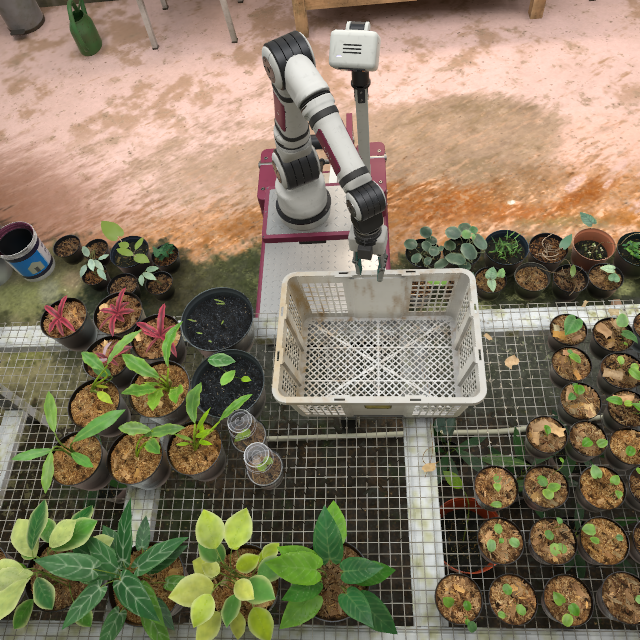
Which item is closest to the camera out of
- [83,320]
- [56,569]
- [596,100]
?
[56,569]

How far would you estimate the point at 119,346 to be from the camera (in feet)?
4.849

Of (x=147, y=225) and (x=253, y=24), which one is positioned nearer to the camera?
(x=147, y=225)

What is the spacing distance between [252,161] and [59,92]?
1398 mm

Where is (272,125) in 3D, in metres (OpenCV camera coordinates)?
(-0.257, -1.053, 3.212)

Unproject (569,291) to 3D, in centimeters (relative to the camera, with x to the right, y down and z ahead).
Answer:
(101.9, -11.6, 242.2)

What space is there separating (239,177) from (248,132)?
326mm

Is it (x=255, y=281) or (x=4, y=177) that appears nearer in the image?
(x=255, y=281)

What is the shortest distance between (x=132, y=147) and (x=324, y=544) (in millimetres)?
2684

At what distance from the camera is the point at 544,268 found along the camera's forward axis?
8.082 ft

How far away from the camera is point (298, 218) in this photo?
1.748 metres

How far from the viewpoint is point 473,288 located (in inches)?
58.69

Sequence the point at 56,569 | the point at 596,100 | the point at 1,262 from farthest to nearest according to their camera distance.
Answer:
the point at 596,100 → the point at 1,262 → the point at 56,569

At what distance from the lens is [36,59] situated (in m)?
3.742

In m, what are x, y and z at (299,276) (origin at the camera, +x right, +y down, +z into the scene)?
(-0.054, -0.115, 1.566)

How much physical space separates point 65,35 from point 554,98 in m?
3.046

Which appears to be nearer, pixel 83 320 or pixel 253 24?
pixel 83 320

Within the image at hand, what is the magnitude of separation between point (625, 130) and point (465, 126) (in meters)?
0.772

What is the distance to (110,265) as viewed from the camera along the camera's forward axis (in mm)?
2837

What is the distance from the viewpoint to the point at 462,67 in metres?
3.289

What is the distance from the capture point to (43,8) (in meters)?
4.031

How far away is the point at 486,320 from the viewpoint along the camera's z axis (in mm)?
1649

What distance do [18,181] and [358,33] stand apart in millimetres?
2531
